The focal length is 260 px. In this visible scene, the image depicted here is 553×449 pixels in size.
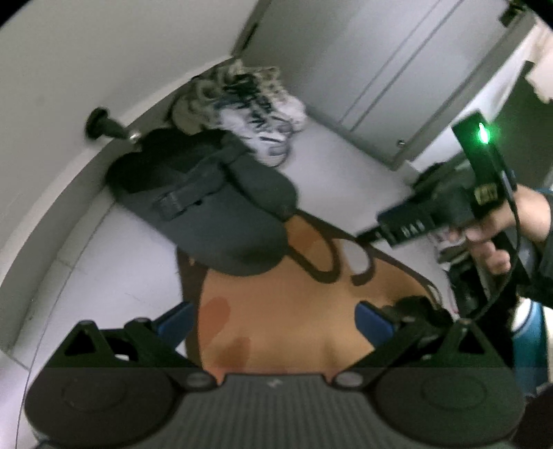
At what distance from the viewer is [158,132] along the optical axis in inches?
15.11

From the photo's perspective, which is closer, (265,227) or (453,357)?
(453,357)

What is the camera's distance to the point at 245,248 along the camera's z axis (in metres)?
0.318

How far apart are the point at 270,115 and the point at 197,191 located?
31.2 centimetres

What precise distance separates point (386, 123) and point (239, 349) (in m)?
0.873

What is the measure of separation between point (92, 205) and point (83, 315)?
0.523 ft

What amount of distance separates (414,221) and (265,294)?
23.6cm

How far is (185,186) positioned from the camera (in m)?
0.288

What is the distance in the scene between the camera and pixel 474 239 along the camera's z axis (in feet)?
0.575

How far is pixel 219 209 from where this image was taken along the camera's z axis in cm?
31.3

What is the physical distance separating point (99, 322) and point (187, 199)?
182mm

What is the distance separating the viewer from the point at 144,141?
1.213 ft

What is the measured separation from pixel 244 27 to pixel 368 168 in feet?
2.091

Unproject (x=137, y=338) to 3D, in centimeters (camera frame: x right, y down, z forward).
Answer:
(-5.0, 3.4, 7.8)

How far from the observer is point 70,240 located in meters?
0.251

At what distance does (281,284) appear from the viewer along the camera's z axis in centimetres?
38.0

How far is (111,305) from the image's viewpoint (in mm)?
246

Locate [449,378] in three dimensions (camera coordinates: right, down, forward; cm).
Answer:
(4.6, 3.6, 5.0)

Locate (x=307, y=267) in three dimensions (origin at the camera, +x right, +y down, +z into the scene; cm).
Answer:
(5.1, 3.9, 42.4)

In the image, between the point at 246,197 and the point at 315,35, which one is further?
the point at 315,35

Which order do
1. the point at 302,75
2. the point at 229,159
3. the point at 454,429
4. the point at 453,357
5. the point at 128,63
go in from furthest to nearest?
1. the point at 302,75
2. the point at 229,159
3. the point at 128,63
4. the point at 453,357
5. the point at 454,429

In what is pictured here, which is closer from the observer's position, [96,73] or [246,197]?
[96,73]

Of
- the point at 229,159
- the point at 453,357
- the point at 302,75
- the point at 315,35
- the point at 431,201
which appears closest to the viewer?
the point at 453,357
